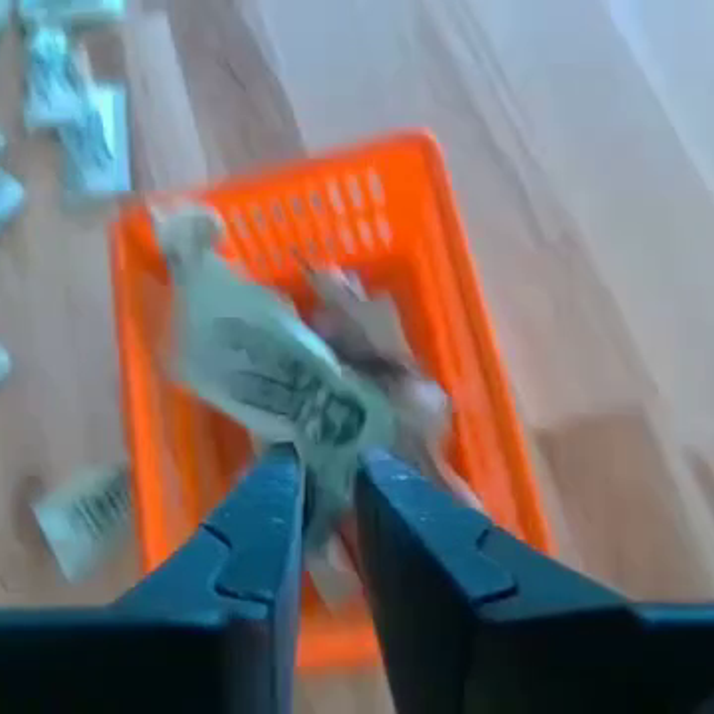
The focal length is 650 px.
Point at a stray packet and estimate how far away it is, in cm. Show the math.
Position in the image: (84, 512)
Edges: (74, 477), (110, 550)
Size in pixels = sqrt((110 - 74)^2 + (550 - 477)^2) = 81 px
Real size ≈ 3.3 cm
Distance from the camera = focal length * real size / size in pixels = 650 * 3.3 / 81 = 26.5 cm
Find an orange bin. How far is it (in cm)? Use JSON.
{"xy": [352, 209], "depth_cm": 23.0}
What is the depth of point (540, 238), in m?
0.246
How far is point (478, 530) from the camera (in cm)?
7.4
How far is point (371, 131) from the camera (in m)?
0.275
